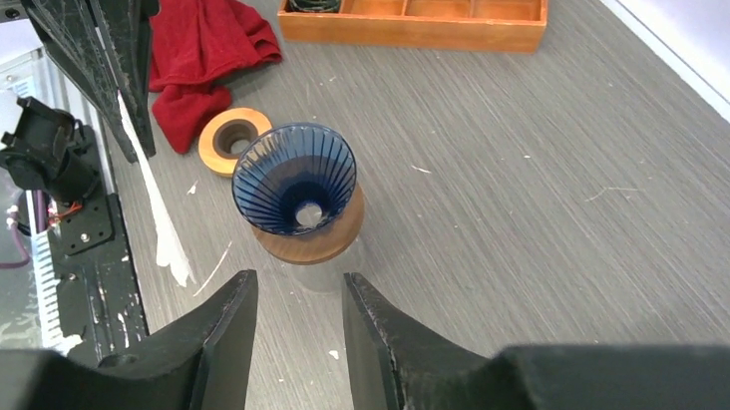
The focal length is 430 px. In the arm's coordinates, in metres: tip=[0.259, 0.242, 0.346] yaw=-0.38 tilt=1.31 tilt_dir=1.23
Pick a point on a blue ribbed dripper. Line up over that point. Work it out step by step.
Blue ribbed dripper: pixel (294, 174)
Where the gripper would land: (345, 380)
Error right in the image ≈ -0.029 m
Error up in the image ≈ 0.152 m
Image right, in the arm's axes = (cos(yaw), sin(yaw)) = (cos(-0.38), sin(-0.38)) = (0.929, -0.371)
Image up, in the arm's axes = (-sin(yaw), cos(yaw)) = (0.371, 0.929)
Move = error right × image right + error up × image up = -0.029 × (0.929, -0.371) + 0.152 × (0.371, 0.929) = (0.029, 0.152) m
New position = tip + move = (0.259, 0.242) + (0.029, 0.152) = (0.288, 0.394) m
Length of the move = √(0.029² + 0.152²) = 0.155 m
Already lined up (within 0.02 m)? 0.155 ≥ 0.02, so no
